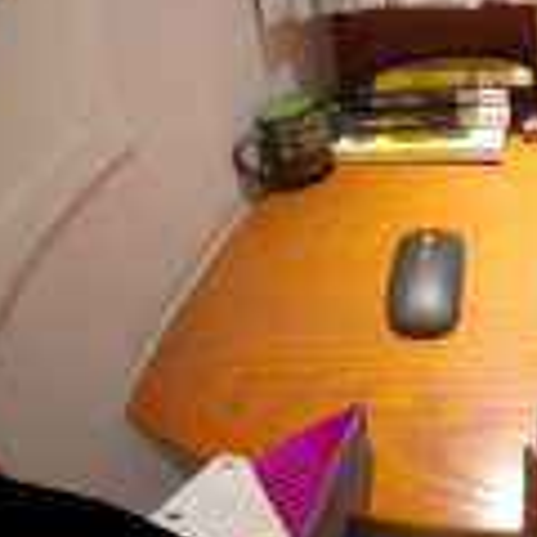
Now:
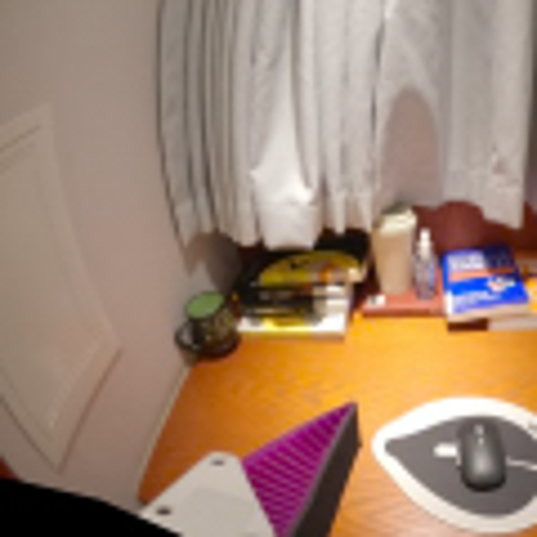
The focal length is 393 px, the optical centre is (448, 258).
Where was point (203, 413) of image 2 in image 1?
[263, 266]
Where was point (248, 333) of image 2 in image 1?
[349, 154]
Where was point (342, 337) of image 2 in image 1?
[499, 160]
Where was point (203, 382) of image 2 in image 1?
[270, 222]
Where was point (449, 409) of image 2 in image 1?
out of view
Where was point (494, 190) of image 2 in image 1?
out of view
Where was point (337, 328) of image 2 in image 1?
[493, 146]
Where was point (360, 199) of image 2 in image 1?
out of view
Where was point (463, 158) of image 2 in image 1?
out of view
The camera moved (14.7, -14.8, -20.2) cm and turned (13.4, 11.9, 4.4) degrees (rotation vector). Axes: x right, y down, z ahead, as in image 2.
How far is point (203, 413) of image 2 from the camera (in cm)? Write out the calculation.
Same point in image 1: (263, 266)
Lens distortion: too large to triangulate
Depth: about 50.1 cm
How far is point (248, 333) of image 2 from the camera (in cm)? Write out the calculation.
Same point in image 1: (349, 154)
Lens distortion: too large to triangulate
Depth: about 66.2 cm
